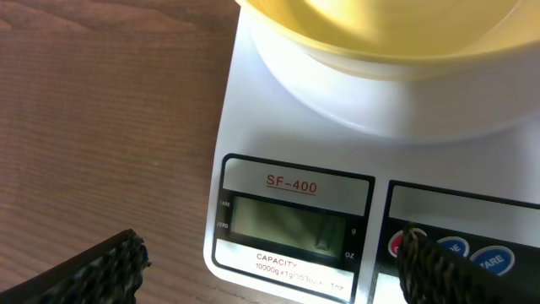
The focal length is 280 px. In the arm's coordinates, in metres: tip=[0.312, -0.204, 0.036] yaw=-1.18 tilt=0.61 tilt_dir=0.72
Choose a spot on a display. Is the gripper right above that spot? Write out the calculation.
Display: at (308, 230)
Going straight down, the gripper lands at: (284, 235)
Error right in the picture ≈ 0.011 m
Error up in the picture ≈ 0.002 m
Picture right, in the arm's axes = (cos(yaw), sin(yaw)) = (cos(-1.18), sin(-1.18)) = (0.381, -0.925)
Picture up, in the arm's axes = (-sin(yaw), cos(yaw)) = (0.925, 0.381)
Move = error right × picture right + error up × picture up = 0.011 × (0.381, -0.925) + 0.002 × (0.925, 0.381) = (0.006, -0.009) m
New position = tip + move = (0.312, -0.204) + (0.006, -0.009) = (0.318, -0.213) m
Distance to move = √(0.006² + (-0.009)²) = 0.011 m
Lined up (within 0.02 m)? 0.011 < 0.02, so yes
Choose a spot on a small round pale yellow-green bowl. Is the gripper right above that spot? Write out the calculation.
Small round pale yellow-green bowl: at (461, 24)
Going straight down, the gripper lands at: (284, 235)
Error right in the picture ≈ 0.067 m
Error up in the picture ≈ 0.077 m
Picture right, in the arm's axes = (cos(yaw), sin(yaw)) = (cos(-1.18), sin(-1.18)) = (0.381, -0.925)
Picture up, in the arm's axes = (-sin(yaw), cos(yaw)) = (0.925, 0.381)
Move = error right × picture right + error up × picture up = 0.067 × (0.381, -0.925) + 0.077 × (0.925, 0.381) = (0.097, -0.033) m
New position = tip + move = (0.312, -0.204) + (0.097, -0.033) = (0.409, -0.237) m
Distance to move = √(0.097² + (-0.033)²) = 0.102 m
Lined up (within 0.02 m)? 0.102 ≥ 0.02, so no
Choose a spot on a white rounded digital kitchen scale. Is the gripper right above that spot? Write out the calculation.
White rounded digital kitchen scale: at (321, 187)
Going straight down, the gripper lands at: (284, 235)
Error right in the picture ≈ 0.017 m
Error up in the picture ≈ 0.021 m
Picture right, in the arm's axes = (cos(yaw), sin(yaw)) = (cos(-1.18), sin(-1.18)) = (0.381, -0.925)
Picture up, in the arm's axes = (-sin(yaw), cos(yaw)) = (0.925, 0.381)
Move = error right × picture right + error up × picture up = 0.017 × (0.381, -0.925) + 0.021 × (0.925, 0.381) = (0.026, -0.008) m
New position = tip + move = (0.312, -0.204) + (0.026, -0.008) = (0.338, -0.212) m
Distance to move = √(0.026² + (-0.008)²) = 0.027 m
Lined up (within 0.02 m)? 0.027 ≥ 0.02, so no
